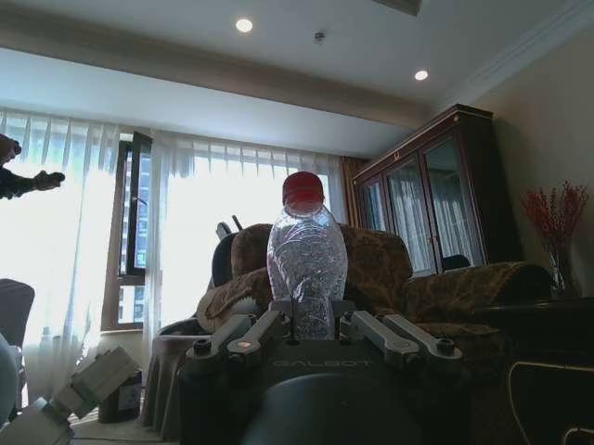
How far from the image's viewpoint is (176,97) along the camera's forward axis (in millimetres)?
2914

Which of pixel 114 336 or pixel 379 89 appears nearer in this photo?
pixel 114 336

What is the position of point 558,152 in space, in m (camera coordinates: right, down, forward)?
(1.869, -0.513, 2.524)

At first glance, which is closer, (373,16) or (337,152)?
(373,16)

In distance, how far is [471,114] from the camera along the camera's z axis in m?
2.868

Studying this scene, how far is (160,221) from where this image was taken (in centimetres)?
330.6

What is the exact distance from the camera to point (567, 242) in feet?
7.630

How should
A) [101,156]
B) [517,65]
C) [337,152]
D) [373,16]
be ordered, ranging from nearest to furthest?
[373,16] → [517,65] → [101,156] → [337,152]

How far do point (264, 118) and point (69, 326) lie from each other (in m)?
2.368

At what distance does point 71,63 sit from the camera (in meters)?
2.473

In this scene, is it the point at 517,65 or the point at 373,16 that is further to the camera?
the point at 517,65

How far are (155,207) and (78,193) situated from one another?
63.2 centimetres

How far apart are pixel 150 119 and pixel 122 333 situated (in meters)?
1.876

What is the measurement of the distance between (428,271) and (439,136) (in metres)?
1.129

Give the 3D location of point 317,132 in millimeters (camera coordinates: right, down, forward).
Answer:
(255, -934, 3633)

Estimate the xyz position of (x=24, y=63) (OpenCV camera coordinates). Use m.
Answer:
(-1.827, -1.108, 2.456)

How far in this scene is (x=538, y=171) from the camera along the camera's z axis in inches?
103.88

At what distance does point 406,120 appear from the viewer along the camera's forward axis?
11.753 ft

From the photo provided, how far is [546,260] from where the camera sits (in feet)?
8.343

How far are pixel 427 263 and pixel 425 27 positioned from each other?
185.3cm

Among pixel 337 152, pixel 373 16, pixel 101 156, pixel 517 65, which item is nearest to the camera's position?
pixel 373 16

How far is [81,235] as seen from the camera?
3015mm

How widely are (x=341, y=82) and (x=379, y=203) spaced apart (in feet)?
4.165
